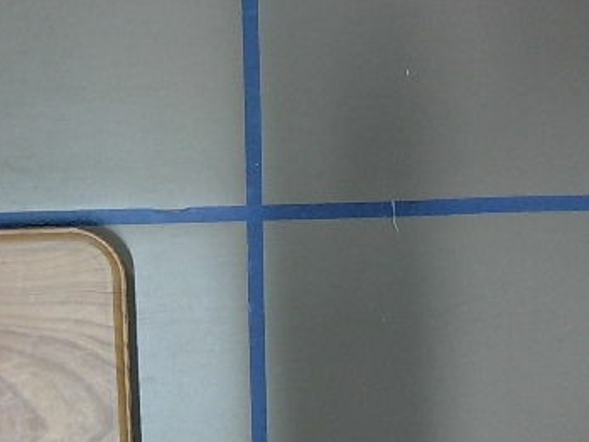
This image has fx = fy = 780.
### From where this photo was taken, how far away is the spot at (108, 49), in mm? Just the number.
474

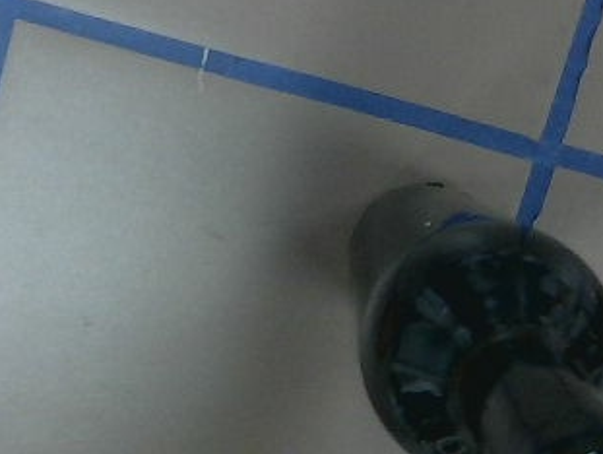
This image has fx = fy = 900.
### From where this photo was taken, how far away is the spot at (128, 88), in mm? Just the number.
386

